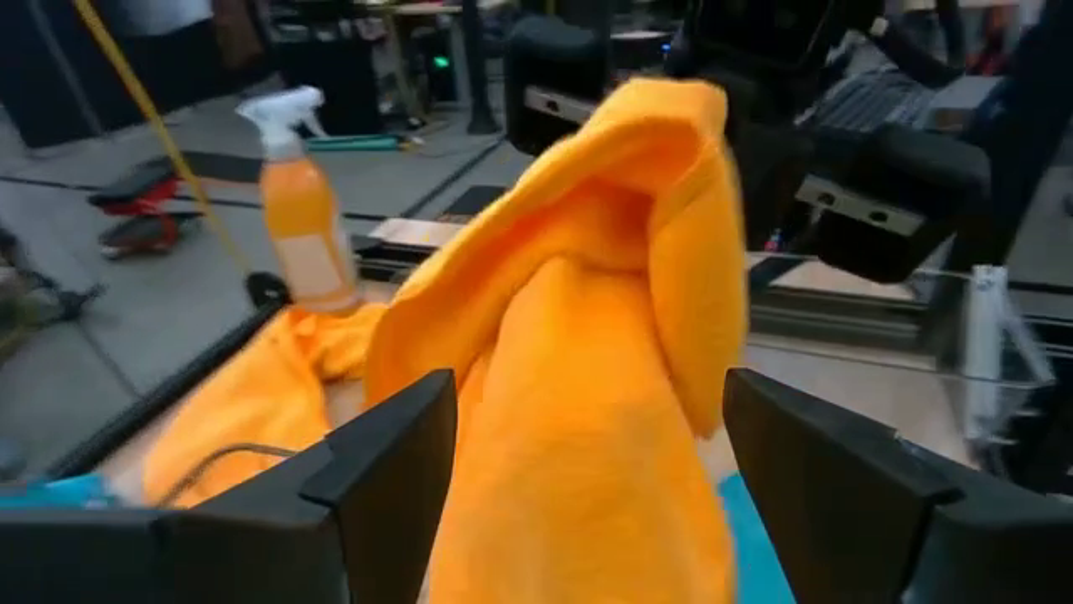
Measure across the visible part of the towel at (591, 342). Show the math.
True size ≈ 10.6 cm
Opposite edges: (369, 342), (743, 342)
Size in the image = 743 - 369 = 374 px
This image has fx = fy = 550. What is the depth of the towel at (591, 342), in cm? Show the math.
Distance from the camera = focal length * true size / size in the image = 550 * 10.6 / 374 = 15.6 cm
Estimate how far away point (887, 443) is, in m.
0.073
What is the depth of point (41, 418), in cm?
189.3
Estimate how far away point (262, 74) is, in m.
5.731
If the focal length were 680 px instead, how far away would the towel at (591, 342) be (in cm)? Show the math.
Distance from the camera = focal length * true size / size in the image = 680 * 10.6 / 374 = 19.3 cm
